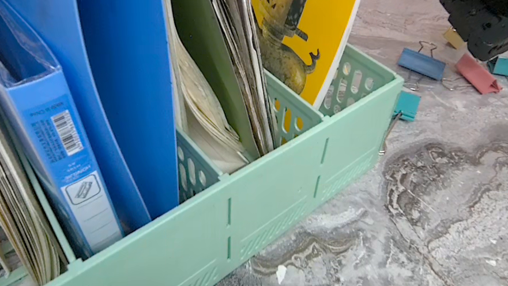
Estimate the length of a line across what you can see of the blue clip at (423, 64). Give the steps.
True span ≈ 5.0 cm
Edges: (400, 55), (443, 72)
Span in pixels = sqrt((443 - 400)^2 + (72 - 55)^2) = 46 px
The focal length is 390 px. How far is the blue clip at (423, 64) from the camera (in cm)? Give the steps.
Depth = focal length * true span / span in pixels = 390 * 5.0 / 46 = 42.4 cm
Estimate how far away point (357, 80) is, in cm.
32.1
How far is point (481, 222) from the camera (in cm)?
30.8
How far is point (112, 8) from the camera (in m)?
0.159
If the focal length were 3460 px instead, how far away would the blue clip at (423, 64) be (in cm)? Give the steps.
Depth = focal length * true span / span in pixels = 3460 * 5.0 / 46 = 376.1 cm
